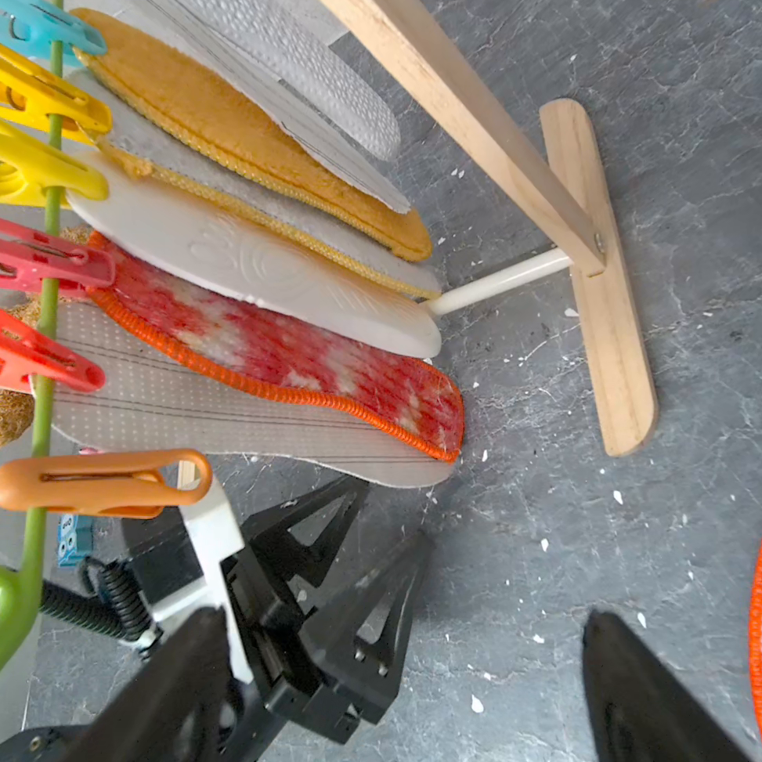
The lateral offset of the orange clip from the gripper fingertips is 3.7 in to the left.
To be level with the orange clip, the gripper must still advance 2.2 in.
